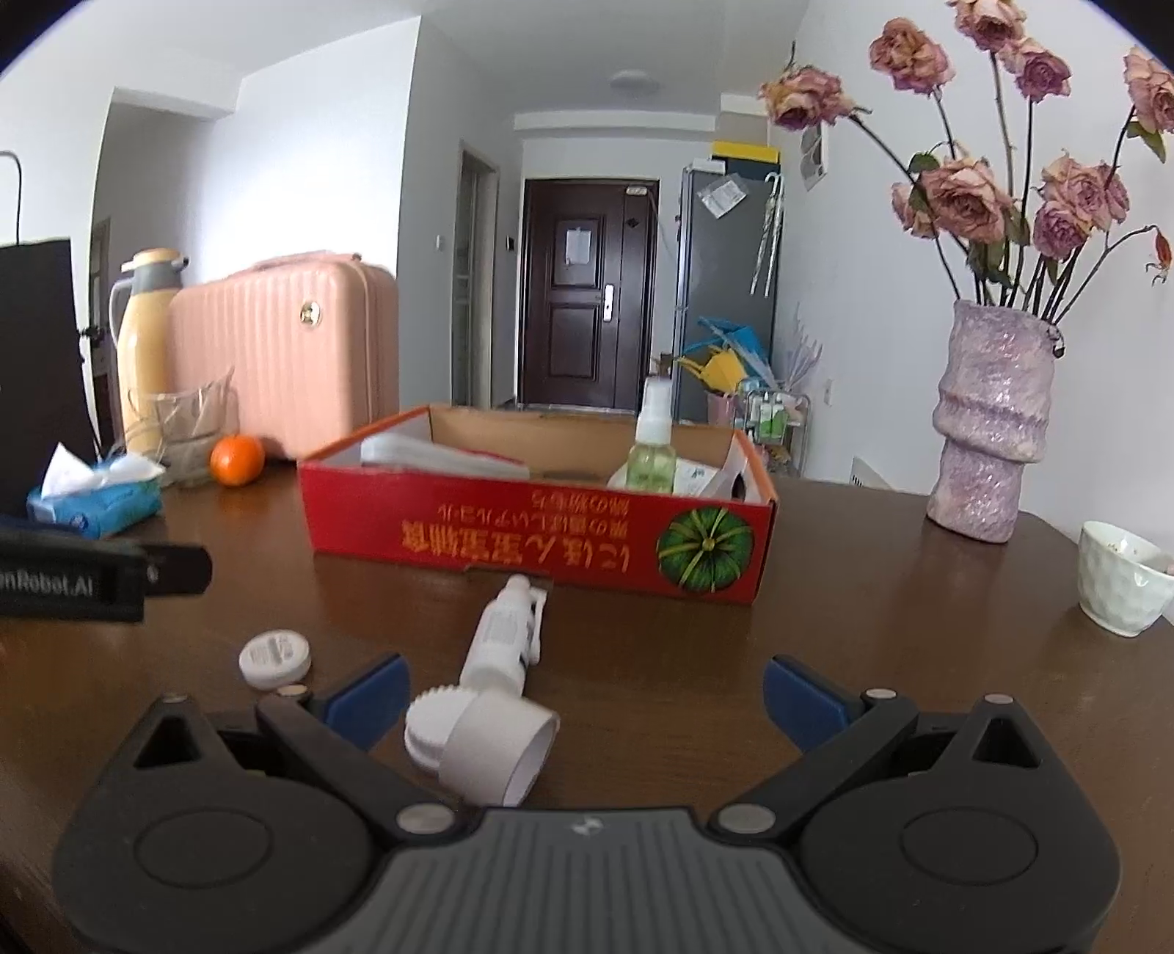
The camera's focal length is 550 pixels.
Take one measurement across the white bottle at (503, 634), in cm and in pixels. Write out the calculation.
True size: about 3.3 cm
Endpoints: (477, 626), (540, 646)
Apparent size = sqrt((540 - 477)^2 + (646 - 626)^2) = 66 px
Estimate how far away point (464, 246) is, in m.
3.414
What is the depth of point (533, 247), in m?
4.304
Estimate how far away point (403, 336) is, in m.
2.721
